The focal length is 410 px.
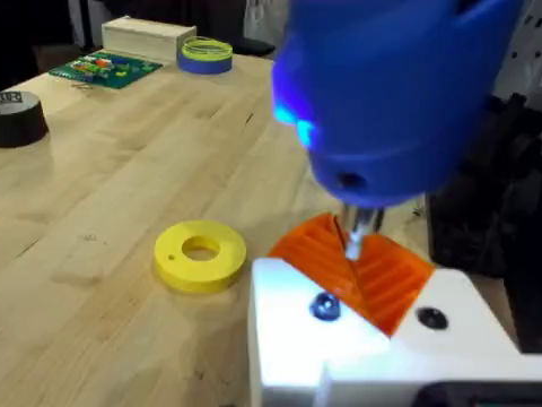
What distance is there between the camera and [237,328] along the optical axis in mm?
343

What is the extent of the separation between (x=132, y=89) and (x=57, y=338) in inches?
21.46

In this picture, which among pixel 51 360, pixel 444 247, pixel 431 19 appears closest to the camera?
pixel 431 19

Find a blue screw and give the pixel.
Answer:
(326, 305)

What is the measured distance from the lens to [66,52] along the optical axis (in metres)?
2.24

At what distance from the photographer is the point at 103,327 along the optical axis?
0.33m

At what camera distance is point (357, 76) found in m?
0.08

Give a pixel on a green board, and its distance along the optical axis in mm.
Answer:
[107,68], 804 mm

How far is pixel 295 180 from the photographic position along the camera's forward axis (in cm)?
54.8

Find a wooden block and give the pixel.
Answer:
(148,37)

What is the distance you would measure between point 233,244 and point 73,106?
1.431 feet

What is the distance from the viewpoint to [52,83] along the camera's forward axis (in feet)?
2.40

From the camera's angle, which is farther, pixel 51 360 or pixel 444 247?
pixel 444 247

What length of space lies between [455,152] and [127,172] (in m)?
0.48

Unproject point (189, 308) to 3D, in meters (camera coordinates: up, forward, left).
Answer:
(-0.091, 0.352, 0.071)

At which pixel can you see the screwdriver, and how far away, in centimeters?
(390, 95), 7.8 centimeters

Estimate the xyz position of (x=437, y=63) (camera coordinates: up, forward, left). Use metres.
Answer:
(0.024, 0.075, -0.029)

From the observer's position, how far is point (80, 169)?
20.09 inches

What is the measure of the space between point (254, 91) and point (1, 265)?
562 mm

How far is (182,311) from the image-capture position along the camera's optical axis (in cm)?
34.9

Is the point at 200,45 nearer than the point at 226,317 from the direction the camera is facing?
No

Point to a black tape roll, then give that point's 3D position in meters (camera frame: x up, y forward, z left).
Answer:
(9, 117), at (0.114, 0.514, 0.344)

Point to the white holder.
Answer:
(373, 344)
